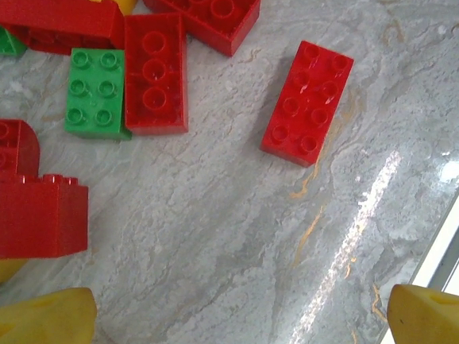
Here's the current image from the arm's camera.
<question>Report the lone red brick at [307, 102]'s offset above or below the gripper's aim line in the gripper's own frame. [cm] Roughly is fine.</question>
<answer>up 4 cm</answer>
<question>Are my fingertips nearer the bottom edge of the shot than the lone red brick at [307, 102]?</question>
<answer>yes</answer>
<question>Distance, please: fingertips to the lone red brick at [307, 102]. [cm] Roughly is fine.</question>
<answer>12 cm</answer>
